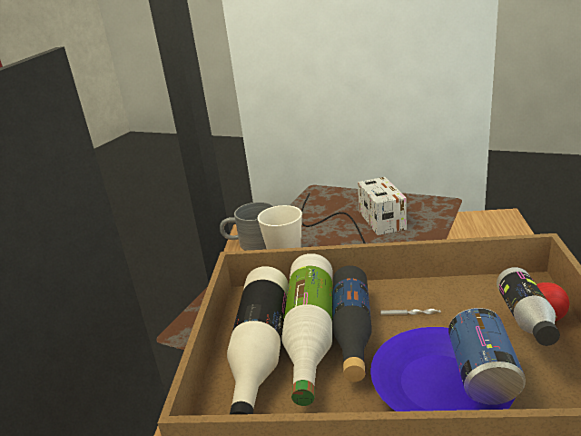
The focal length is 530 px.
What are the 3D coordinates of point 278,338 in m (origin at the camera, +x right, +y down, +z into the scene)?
(-0.018, 0.180, 0.788)

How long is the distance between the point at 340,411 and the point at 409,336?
16.5 centimetres

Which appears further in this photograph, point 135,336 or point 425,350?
point 135,336

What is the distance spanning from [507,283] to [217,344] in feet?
1.522

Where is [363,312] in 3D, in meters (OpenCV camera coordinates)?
(0.113, 0.145, 0.814)

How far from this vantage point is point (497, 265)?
0.948 meters

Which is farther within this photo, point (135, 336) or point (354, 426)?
point (135, 336)

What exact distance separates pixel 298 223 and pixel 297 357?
334mm

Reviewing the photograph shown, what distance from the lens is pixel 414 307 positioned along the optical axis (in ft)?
2.938

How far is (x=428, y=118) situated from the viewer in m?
1.407

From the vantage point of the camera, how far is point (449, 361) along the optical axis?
0.770 metres

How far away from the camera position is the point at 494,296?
35.38 inches

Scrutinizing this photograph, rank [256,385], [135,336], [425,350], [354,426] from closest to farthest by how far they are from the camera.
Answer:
1. [354,426]
2. [256,385]
3. [425,350]
4. [135,336]

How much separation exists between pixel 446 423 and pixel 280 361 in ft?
0.945

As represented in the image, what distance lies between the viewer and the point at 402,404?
0.696 m

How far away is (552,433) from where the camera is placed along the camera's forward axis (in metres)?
0.596

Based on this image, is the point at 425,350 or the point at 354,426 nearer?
the point at 354,426

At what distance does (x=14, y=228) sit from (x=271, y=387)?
0.522 m

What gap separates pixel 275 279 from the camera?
2.931 ft

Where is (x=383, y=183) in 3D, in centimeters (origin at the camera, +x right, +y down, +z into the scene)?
(20.8, -7.8, 118.2)

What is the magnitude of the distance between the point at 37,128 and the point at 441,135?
3.233 ft

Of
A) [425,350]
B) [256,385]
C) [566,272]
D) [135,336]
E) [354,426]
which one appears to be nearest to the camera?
[354,426]

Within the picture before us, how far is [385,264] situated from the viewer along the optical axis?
96.4cm
